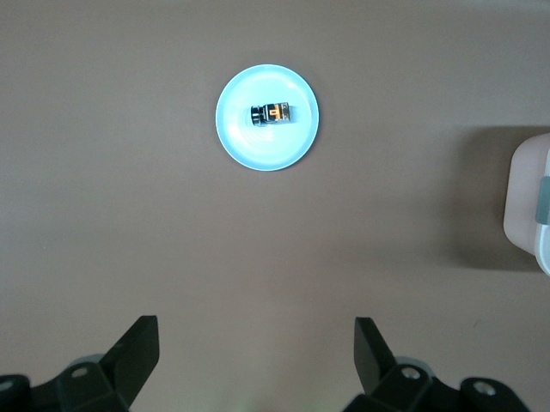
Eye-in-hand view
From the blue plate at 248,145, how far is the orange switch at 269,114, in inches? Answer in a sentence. As the crow flies, the blue plate at 248,145 to the orange switch at 269,114 is 2.9 in.
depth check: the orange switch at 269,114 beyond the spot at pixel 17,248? no
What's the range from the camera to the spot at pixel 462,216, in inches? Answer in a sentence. The estimated depth of the spot at pixel 462,216 from the camera is 23.7 in.
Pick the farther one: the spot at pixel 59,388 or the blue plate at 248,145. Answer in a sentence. Comparing the blue plate at 248,145 and the spot at pixel 59,388, the more distant object is the blue plate at 248,145.
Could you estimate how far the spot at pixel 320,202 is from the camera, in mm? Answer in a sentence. Along the camera's viewing axis, the spot at pixel 320,202 is 623 mm out.
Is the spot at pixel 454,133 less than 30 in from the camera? yes
